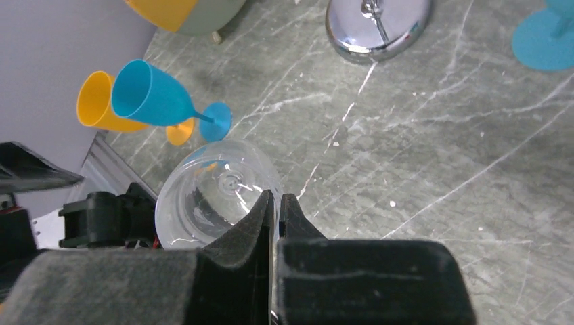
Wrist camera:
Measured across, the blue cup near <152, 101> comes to 7.4cm.
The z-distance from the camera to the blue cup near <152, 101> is 37.7cm.
